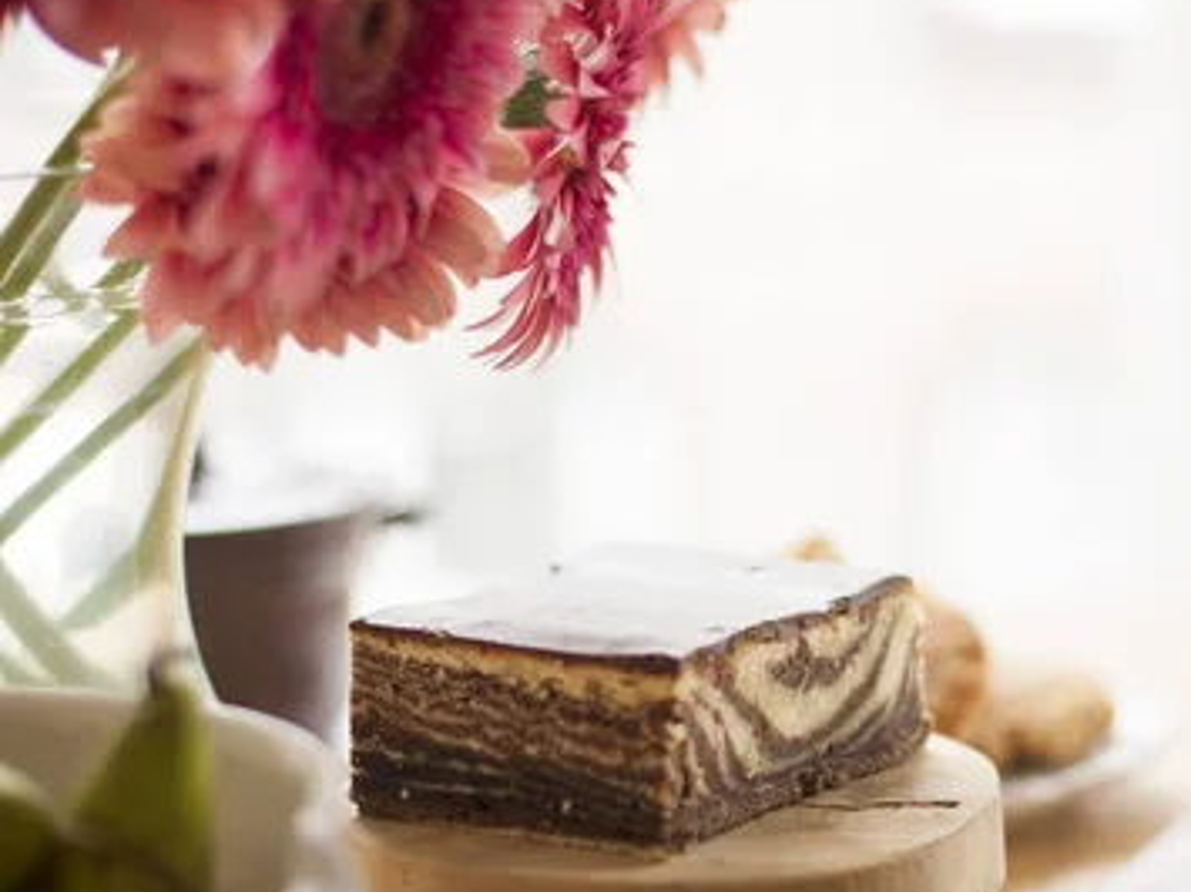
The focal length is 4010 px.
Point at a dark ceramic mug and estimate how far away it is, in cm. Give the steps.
Location: (280, 591)
Edge pixels: (276, 481), (286, 719)
Size in pixels = sqrt((286 - 276)^2 + (719 - 481)^2) = 238 px
Actual size: about 8.1 cm
Distance = focal length * actual size / size in pixels = 4010 * 8.1 / 238 = 136.5 cm
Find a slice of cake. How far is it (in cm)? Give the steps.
Location: (639, 699)
Edge pixels: (357, 726), (920, 672)
Size in pixels = sqrt((920 - 357)^2 + (726 - 672)^2) = 566 px
Actual size: about 16.1 cm
Distance = focal length * actual size / size in pixels = 4010 * 16.1 / 566 = 114.1 cm
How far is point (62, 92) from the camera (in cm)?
106.6
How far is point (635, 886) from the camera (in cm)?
108.8
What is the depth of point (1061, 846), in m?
1.442
